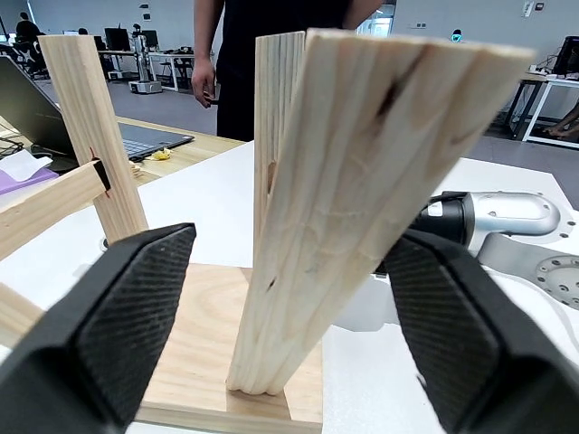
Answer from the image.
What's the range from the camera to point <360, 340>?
26.2 cm
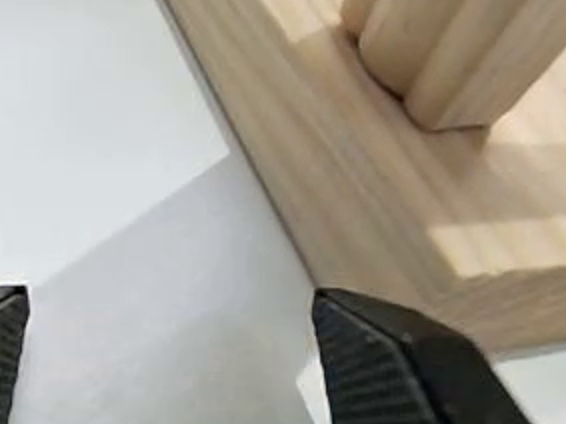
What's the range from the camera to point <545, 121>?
15.8 cm
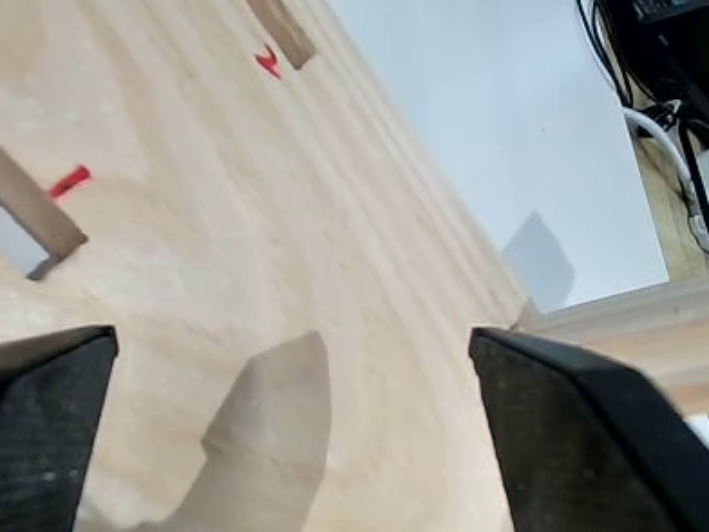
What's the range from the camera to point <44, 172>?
10.5 cm
